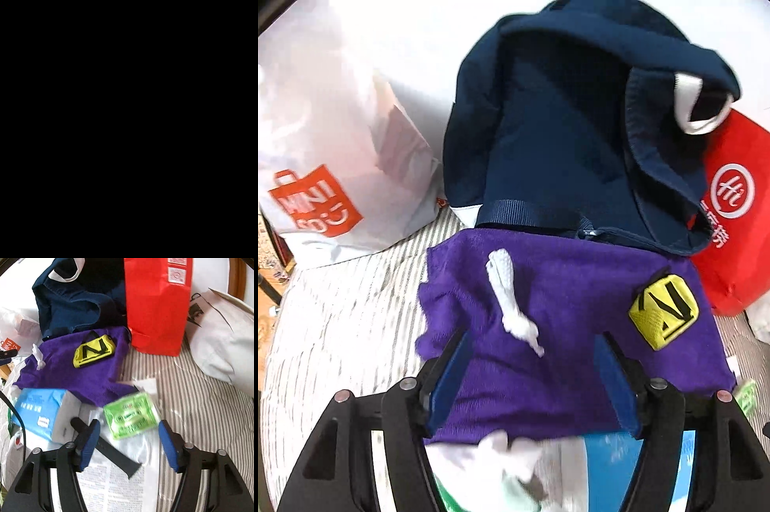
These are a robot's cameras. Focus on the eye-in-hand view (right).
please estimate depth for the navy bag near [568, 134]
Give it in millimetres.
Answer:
approx. 272mm
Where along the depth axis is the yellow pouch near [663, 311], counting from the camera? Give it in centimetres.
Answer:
approx. 25.1cm
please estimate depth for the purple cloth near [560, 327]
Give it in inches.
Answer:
approx. 9.5in
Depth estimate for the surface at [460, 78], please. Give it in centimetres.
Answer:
approx. 22.0cm
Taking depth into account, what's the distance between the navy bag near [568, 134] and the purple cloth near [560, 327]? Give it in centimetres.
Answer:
approx. 23.1cm
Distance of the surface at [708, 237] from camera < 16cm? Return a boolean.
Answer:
false
